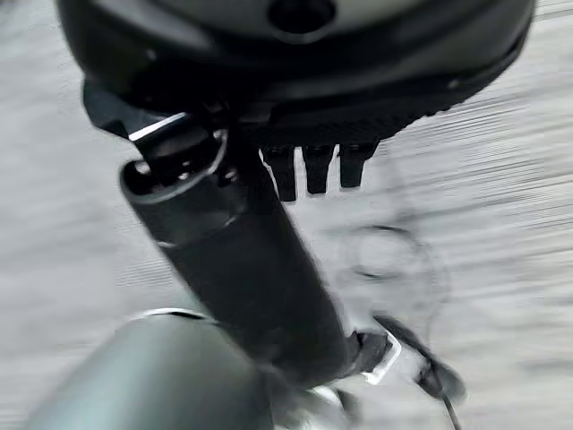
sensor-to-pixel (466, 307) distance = 0.618 metres
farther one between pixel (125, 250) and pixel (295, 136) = Pixel (125, 250)
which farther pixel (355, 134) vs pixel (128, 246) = Pixel (128, 246)
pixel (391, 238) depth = 0.629 metres
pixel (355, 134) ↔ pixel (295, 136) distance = 0.015 metres
